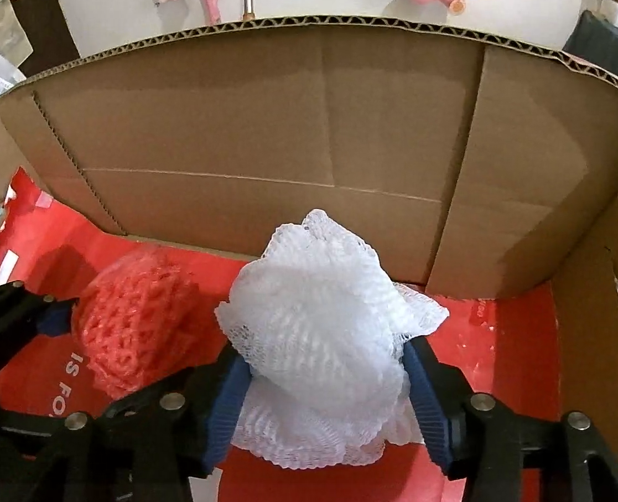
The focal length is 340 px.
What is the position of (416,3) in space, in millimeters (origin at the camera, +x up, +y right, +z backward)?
(661, 278, -703)

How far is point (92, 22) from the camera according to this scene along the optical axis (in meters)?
0.929

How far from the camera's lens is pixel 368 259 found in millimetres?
116

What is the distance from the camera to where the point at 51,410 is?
0.515 ft

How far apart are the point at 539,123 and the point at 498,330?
11.7 centimetres

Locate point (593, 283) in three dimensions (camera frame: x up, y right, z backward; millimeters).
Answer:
(-14, 116, -104)

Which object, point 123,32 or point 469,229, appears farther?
point 123,32

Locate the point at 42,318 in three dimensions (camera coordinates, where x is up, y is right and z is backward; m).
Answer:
(-0.036, -0.143, -0.140)

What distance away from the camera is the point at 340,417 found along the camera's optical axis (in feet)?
0.333

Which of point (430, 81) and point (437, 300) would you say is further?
point (437, 300)

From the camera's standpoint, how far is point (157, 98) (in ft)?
0.383

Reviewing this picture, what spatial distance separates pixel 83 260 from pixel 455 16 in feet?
3.188

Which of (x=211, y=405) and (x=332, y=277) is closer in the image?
(x=211, y=405)

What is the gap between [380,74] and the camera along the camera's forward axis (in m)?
0.090

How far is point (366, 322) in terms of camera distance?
0.335 feet

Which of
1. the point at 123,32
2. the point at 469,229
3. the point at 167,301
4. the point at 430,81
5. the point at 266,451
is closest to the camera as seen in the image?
the point at 430,81

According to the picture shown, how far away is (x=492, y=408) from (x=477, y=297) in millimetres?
112

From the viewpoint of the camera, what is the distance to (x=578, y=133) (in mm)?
79

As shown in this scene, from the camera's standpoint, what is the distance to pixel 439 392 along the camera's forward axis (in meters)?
0.078

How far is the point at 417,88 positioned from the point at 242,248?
13.7 centimetres

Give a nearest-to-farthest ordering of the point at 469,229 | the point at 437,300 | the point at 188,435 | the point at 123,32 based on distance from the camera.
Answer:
1. the point at 188,435
2. the point at 469,229
3. the point at 437,300
4. the point at 123,32

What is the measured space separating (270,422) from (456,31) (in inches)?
5.21
